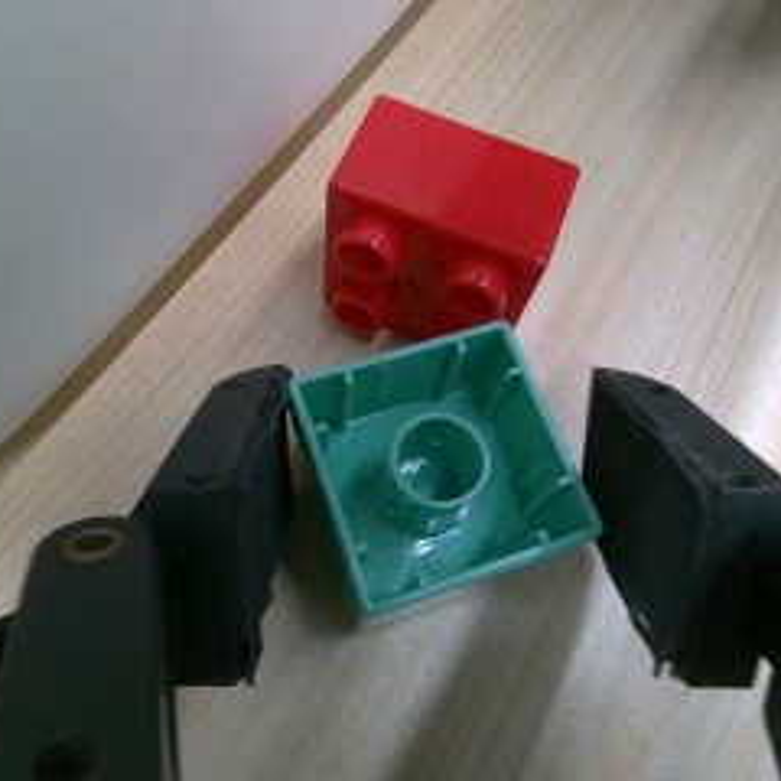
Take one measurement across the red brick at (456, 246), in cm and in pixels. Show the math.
Actual size ≈ 3.1 cm
Endpoints: (325, 198), (542, 278)
Size in the image = sqrt((542 - 325)^2 + (278 - 198)^2) = 231 px
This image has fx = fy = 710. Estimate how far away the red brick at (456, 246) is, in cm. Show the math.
Distance from the camera = focal length * actual size / size in the image = 710 * 3.1 / 231 = 9.5 cm
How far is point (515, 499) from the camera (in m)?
0.096
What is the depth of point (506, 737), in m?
0.098
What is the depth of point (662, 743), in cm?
9.9
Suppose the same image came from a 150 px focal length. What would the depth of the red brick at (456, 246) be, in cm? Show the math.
Distance from the camera = focal length * actual size / size in the image = 150 * 3.1 / 231 = 2.0 cm
